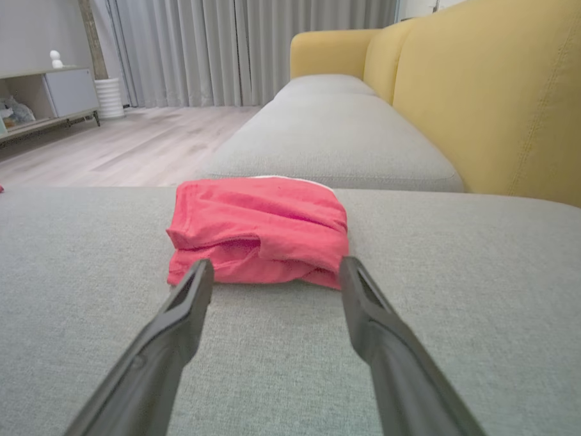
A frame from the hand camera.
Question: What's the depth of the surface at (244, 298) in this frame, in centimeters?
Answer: 23.9

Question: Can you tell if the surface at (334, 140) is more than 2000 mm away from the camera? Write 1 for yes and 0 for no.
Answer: 0

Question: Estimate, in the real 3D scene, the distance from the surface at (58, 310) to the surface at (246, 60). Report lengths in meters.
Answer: 3.641

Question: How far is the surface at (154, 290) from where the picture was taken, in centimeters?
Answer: 24.7

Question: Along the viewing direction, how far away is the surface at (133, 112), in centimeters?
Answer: 337.6

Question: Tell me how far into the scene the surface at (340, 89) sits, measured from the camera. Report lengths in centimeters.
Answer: 167.9

